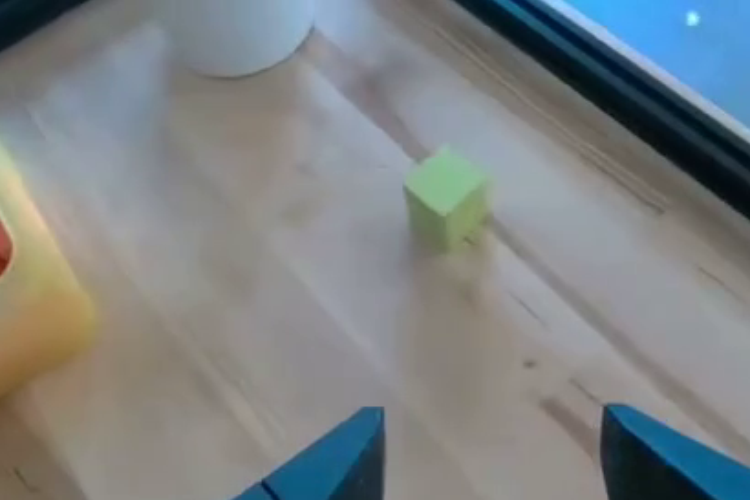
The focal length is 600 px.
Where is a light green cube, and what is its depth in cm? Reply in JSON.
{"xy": [445, 187], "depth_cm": 27.7}
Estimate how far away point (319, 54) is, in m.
0.361
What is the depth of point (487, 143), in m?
0.323
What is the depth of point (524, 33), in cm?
34.5
